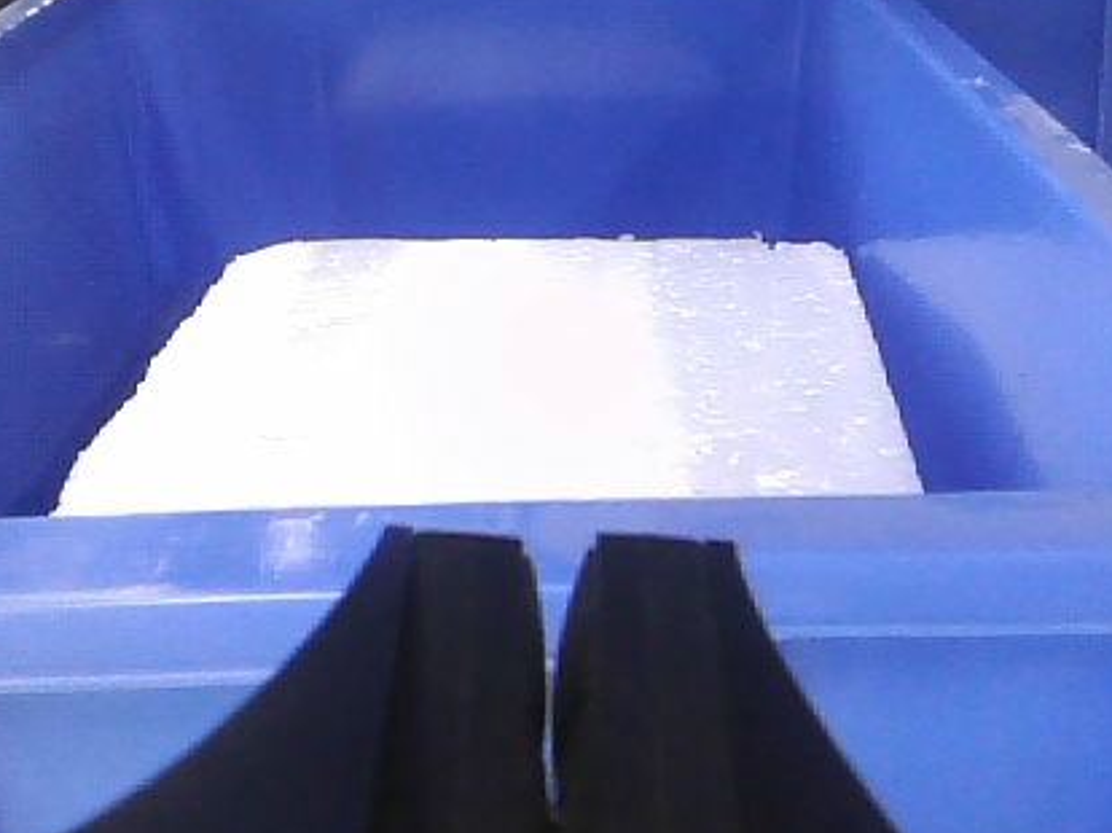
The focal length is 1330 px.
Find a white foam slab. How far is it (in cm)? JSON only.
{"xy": [492, 366], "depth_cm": 43.9}
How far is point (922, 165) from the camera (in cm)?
42.9
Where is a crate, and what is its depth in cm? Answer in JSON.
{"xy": [278, 603], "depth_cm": 18.9}
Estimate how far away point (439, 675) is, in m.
0.095
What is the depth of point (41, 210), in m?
0.520
